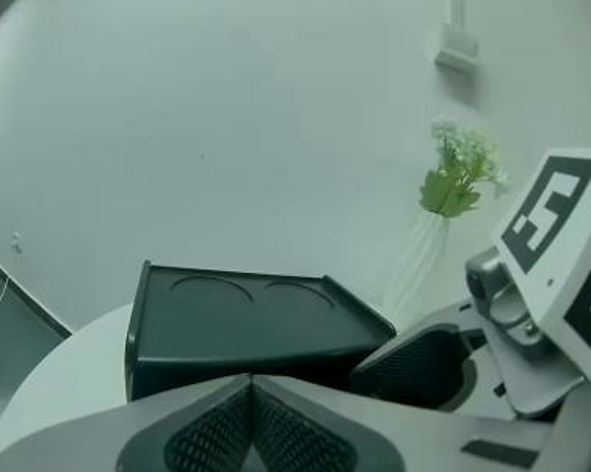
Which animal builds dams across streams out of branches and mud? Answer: Beavers build dams from branches and mud.
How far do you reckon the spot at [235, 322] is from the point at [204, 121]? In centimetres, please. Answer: Best guess: 54.8 centimetres.
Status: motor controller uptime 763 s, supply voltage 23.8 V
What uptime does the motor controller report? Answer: 763 s
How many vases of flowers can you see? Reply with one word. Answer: One
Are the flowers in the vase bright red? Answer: No, they're pale, whitish flowers.
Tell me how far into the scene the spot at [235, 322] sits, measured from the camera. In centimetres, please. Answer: Estimated at 18.9 centimetres.
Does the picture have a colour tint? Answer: Yes, a slight greenish tint.
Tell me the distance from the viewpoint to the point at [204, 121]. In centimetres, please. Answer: Roughly 55.1 centimetres from the viewpoint.
